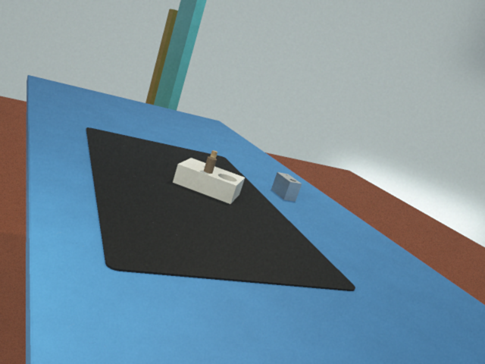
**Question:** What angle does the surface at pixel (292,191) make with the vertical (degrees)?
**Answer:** 0°.

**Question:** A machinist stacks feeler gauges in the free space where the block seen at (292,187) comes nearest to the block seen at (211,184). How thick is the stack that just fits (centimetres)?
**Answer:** 12.8 cm.

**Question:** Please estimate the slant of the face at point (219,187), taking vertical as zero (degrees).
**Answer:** 0°.

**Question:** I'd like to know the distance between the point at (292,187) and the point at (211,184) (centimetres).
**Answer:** 22.8 cm.

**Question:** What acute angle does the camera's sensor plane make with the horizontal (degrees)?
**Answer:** 75°.

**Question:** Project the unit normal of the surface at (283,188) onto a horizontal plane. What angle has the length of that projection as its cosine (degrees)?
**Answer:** 0°.

